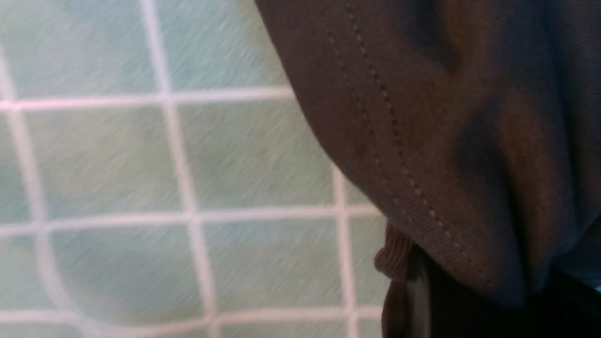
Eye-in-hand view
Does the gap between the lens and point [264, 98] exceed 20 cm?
No
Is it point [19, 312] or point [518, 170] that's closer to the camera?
point [518, 170]
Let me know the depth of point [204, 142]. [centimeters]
12.8
